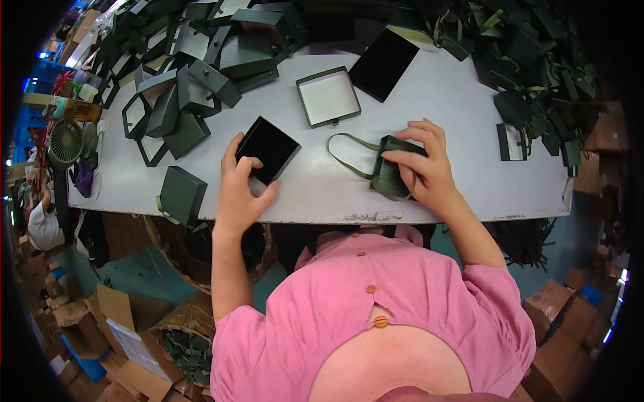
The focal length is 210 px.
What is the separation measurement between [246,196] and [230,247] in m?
0.093

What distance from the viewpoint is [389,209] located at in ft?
1.189

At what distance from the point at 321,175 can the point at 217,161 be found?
0.665 feet

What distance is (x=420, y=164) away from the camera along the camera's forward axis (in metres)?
0.246

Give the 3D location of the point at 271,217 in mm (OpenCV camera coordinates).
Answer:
(-92, 28, 370)

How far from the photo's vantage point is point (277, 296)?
0.849ft

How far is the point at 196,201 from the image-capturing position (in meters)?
0.351

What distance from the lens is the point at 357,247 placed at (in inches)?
12.77

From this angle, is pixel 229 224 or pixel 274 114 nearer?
pixel 229 224

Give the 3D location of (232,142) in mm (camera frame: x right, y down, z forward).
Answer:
(-148, -98, 309)

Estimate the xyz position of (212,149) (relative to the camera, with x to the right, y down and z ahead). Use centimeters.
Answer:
(-21.3, -10.2, 35.4)

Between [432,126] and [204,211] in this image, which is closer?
[432,126]

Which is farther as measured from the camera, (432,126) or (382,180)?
(382,180)

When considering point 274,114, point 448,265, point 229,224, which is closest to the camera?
point 448,265

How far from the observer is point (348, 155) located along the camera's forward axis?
13.87 inches

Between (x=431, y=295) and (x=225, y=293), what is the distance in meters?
0.336

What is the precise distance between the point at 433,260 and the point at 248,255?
0.910 m

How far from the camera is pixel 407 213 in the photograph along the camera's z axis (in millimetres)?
361

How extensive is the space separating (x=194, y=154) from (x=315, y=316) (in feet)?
1.218

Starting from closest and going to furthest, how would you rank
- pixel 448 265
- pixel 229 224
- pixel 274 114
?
pixel 448 265 → pixel 229 224 → pixel 274 114

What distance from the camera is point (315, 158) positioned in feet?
1.155

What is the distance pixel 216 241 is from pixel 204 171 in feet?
0.482

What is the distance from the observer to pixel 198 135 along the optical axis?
0.318m
